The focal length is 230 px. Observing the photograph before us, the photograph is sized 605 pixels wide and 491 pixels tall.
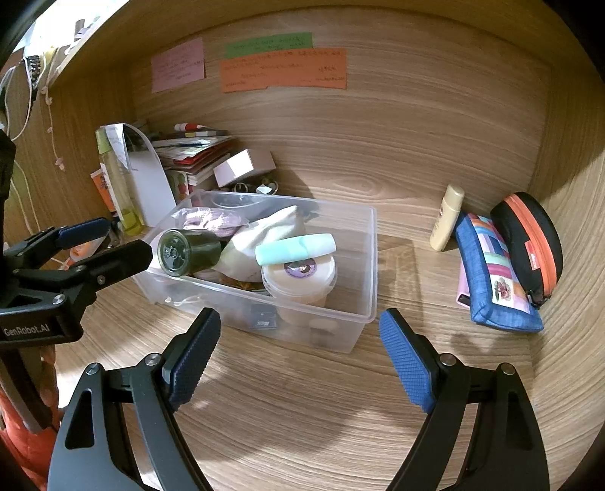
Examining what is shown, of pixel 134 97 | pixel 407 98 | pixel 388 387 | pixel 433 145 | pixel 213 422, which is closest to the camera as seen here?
pixel 213 422

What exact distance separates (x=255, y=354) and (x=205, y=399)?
6.7 centimetres

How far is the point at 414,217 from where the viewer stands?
34.3 centimetres

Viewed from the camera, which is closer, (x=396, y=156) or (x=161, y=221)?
(x=161, y=221)

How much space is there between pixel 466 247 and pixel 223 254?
11.32 inches

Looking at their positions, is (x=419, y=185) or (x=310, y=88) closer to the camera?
(x=310, y=88)

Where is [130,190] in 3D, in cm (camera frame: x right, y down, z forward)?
(-31.2, -11.2, 33.9)

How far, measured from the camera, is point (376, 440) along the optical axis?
0.138m

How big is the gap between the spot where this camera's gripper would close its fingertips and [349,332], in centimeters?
6.6

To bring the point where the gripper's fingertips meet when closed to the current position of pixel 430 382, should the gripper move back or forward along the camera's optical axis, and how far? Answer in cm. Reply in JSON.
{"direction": "back", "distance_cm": 6.9}

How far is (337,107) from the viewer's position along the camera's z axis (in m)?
0.279

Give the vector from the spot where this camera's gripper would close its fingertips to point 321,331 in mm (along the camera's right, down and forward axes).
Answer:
(17, 29, 54)

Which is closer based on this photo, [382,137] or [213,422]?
[213,422]

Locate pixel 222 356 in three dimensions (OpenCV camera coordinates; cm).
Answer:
(-7.6, 10.5, 20.5)

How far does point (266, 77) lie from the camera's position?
0.904 ft

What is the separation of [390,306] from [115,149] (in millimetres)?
452

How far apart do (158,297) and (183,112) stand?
0.338 meters

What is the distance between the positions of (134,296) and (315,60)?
409mm

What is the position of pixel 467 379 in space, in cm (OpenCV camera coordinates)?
(5.7, 4.4, 5.5)

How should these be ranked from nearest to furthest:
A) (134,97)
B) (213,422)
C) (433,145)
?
(213,422) → (433,145) → (134,97)

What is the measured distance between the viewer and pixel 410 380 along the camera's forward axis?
0.239 feet

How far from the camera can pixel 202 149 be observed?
28.4 cm

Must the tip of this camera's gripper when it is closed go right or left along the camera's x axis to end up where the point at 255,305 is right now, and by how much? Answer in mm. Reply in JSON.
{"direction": "left", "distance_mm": 35}

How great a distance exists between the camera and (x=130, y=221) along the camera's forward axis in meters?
0.349

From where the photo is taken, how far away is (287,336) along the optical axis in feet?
0.684

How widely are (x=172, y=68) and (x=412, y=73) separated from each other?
0.404 meters

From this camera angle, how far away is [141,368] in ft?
0.198
